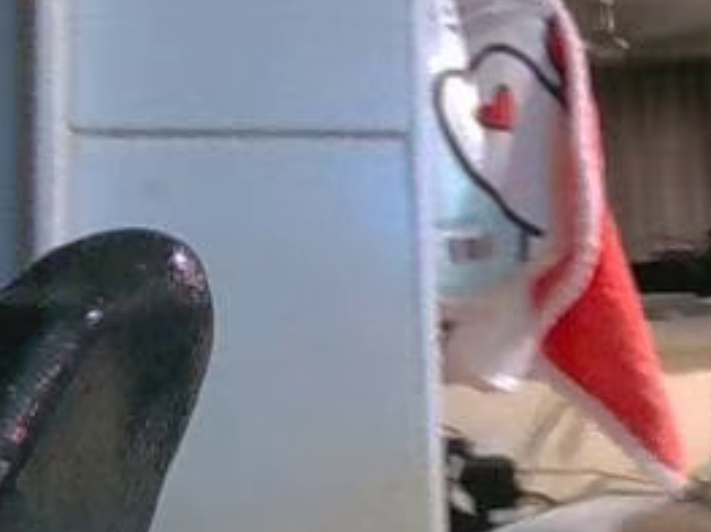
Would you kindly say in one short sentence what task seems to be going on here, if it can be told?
The task isn't clear from this photo, as it only shows a dark rounded tip in front of a pale panel.
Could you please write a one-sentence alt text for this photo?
A dark, rounded tip in front of a pale panel, with a white item bearing a heart drawing and red material with white edging partly visible behind it.
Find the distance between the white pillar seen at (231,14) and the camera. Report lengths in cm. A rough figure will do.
43 centimeters
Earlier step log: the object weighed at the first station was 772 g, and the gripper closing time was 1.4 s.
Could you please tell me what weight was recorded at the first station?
772 g
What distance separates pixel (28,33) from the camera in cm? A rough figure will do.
42 centimeters
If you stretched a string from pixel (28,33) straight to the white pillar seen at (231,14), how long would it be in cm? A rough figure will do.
8 centimeters
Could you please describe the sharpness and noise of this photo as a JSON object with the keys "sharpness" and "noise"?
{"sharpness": "soft and somewhat blurry", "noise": "grainy"}
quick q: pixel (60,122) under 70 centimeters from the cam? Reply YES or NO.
YES
